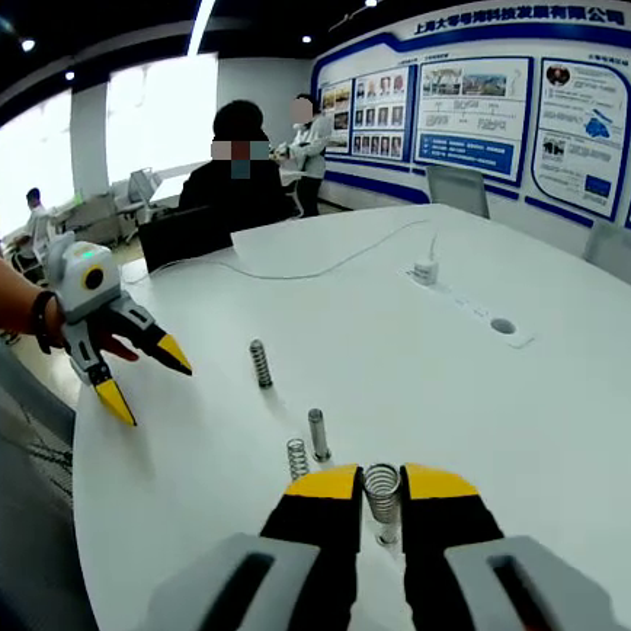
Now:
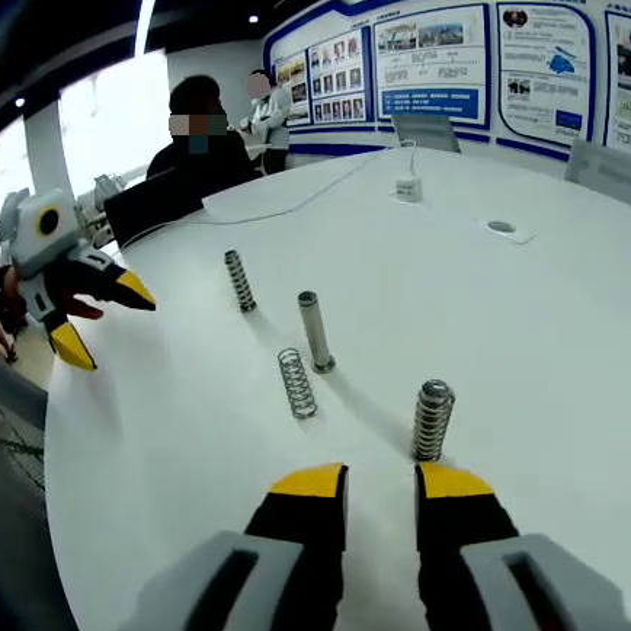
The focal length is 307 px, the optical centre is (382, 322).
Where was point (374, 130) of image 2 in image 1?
[408, 171]
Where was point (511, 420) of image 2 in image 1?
hidden
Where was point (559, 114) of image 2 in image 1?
[589, 179]
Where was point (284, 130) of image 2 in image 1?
[321, 158]
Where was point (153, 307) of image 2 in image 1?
[189, 372]
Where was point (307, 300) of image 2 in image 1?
[315, 417]
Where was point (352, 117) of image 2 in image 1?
[389, 154]
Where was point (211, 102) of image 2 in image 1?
[255, 129]
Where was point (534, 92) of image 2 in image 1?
[567, 154]
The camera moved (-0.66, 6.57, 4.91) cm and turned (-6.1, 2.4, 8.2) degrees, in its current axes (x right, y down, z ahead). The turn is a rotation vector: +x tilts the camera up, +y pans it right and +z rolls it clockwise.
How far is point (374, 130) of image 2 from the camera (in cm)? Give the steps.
Match in image 1: (408, 171)
Lens distortion: too large to triangulate
Estimated depth ≈ 256.8 cm
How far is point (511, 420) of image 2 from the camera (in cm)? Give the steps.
Match in image 1: hidden, so can't triangulate
Estimated depth ≈ 16.6 cm
